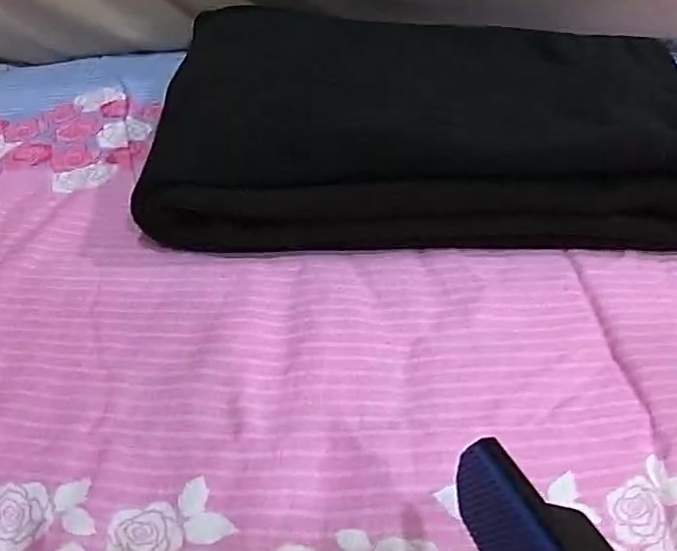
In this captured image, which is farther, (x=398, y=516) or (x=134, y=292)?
(x=134, y=292)

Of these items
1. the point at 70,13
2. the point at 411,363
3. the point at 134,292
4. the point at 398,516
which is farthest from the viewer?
the point at 70,13

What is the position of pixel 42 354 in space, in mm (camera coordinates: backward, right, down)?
(-203, -106, 29)

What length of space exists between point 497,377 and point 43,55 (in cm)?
43.6

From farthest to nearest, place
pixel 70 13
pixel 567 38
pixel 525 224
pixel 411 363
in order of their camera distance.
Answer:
pixel 70 13
pixel 567 38
pixel 525 224
pixel 411 363

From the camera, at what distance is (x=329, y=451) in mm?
181

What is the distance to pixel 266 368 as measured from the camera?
206 mm

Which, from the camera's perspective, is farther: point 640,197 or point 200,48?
point 200,48

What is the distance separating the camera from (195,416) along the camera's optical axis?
0.188 meters

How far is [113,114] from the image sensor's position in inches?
14.57

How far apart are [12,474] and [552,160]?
0.768 feet

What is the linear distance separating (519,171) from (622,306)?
0.235ft

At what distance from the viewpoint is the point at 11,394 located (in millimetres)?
186

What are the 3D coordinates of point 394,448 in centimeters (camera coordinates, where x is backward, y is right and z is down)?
(-18.3, 1.8, 5.2)

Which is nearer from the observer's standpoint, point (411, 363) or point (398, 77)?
point (411, 363)

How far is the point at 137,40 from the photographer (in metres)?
0.444

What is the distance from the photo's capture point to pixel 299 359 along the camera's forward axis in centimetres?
21.1

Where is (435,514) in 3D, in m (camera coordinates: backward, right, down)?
(-0.165, 0.030, 0.067)

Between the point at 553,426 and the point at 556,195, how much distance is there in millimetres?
105

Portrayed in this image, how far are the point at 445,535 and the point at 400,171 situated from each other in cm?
14.2

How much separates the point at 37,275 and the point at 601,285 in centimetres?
24.2

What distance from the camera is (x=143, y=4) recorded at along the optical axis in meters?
0.418

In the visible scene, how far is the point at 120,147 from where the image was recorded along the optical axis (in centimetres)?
33.5
